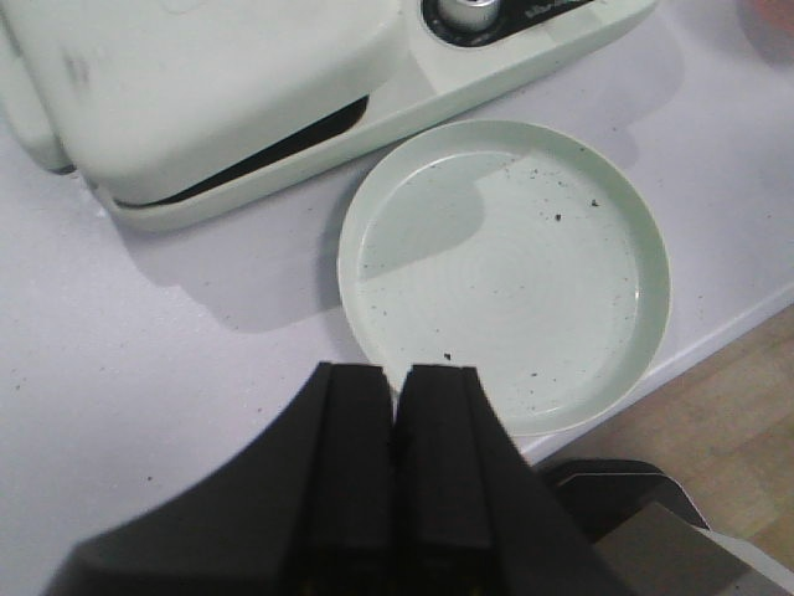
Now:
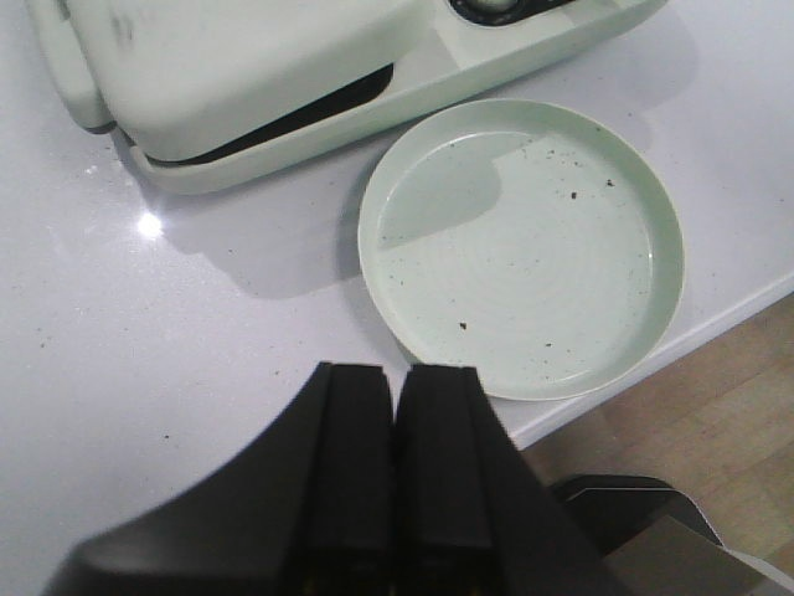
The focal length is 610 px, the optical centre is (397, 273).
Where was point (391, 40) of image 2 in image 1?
[364, 75]
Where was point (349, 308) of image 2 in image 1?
[330, 341]
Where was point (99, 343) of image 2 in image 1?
[74, 385]
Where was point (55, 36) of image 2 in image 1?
[11, 75]
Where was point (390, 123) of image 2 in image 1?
[368, 149]
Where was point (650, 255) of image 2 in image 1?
[636, 278]
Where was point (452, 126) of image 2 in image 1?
[432, 147]
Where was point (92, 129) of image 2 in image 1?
[53, 170]
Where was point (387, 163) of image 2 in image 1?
[366, 189]
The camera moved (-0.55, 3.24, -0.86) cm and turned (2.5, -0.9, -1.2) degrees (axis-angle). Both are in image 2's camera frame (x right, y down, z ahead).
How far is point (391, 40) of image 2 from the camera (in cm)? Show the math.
Same point in image 1: (364, 75)
Lens distortion: small
Without the rotation = (364, 75) rotated by (-2.5, 0.9, 1.2) degrees = (378, 104)
Shift in y = 104 - 40 = 64 px
Pixels from centre = 104 - 273 = -169 px
Depth = (focal length · move down - pixels from centre · move ahead) / shift = (610 · 3.24 - (-169) · (-0.86)) / 64 = (1976.4 - 145.34) / 64 = 1831.06 / 64 = 28.6 cm
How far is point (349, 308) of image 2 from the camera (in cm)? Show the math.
Same point in image 1: (330, 341)
Lens distortion: small
Without the rotation = (330, 341) rotated by (-2.5, 0.9, 1.2) degrees = (338, 367)
Shift in y = 367 - 308 = 59 px
Pixels from centre = 367 - 273 = 94 px
Depth = (focal length · move down - pixels from centre · move ahead) / shift = (610 · 3.24 - 94 · (-0.86)) / 59 = (1976.4 - (-80.84)) / 59 = 2057.24 / 59 = 34.9 cm
